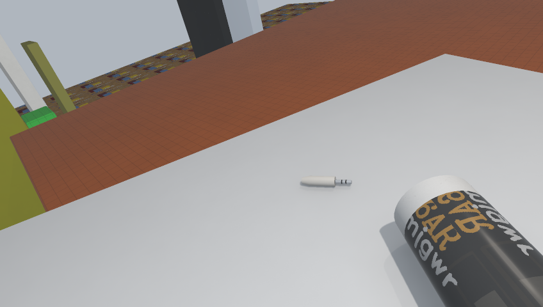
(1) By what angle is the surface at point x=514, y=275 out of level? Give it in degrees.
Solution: 10
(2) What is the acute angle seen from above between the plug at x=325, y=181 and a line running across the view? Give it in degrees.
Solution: 17
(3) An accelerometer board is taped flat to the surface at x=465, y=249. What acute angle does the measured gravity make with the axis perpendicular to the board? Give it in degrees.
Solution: 30
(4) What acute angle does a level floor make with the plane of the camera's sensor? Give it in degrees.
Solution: 58
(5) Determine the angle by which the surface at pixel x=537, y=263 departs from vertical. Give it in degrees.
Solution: 68
